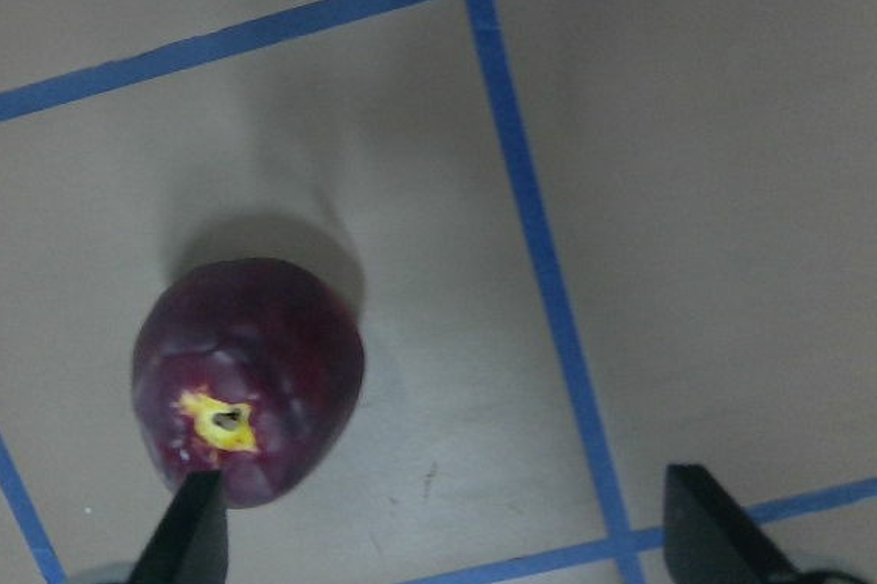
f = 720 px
- Should the TCP slide left or right to align with the apple at column 247, row 361?
- Left, I think.
- Distance the end effector must still advance to come level with the apple at column 247, row 361?
- Roughly 5.0 centimetres.
- In the tool frame, what's the up-or-down component of the offset to the apple at column 247, row 361 from the tool axis?
- Should be 1.3 centimetres up.
